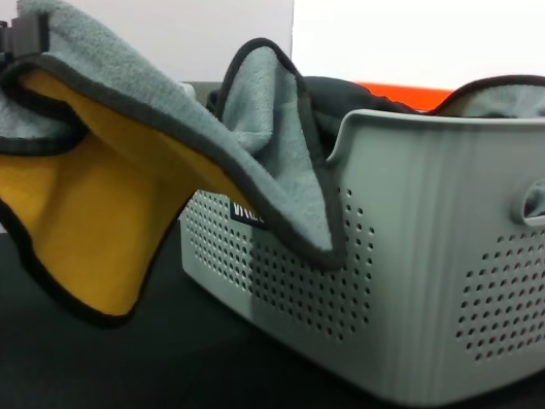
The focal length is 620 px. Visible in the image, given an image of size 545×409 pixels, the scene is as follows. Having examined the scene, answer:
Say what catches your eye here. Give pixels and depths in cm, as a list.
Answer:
- storage box (422, 280): 38.5 cm
- towel (92, 208): 35.3 cm

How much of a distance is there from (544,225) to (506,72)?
0.755 feet

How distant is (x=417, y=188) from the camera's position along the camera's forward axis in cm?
36.9

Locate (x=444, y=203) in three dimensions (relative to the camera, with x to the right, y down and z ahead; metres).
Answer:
(0.101, -0.001, 0.367)

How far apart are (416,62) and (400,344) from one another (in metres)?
0.38

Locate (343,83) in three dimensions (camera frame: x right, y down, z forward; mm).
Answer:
(60, -103, 534)

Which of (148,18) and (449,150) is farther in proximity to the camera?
(148,18)

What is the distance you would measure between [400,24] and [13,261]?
486mm

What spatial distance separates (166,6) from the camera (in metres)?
0.76

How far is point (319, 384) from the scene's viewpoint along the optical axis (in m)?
0.45

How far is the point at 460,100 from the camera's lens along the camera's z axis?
0.61 m

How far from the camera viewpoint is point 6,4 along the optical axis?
67.7cm

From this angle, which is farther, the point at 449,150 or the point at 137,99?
the point at 449,150

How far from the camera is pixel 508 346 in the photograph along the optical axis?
0.44 m

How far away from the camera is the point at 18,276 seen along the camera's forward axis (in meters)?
0.61

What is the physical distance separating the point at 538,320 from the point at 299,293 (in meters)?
0.17

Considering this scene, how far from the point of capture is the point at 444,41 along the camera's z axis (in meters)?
0.65

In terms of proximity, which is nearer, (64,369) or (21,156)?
(21,156)
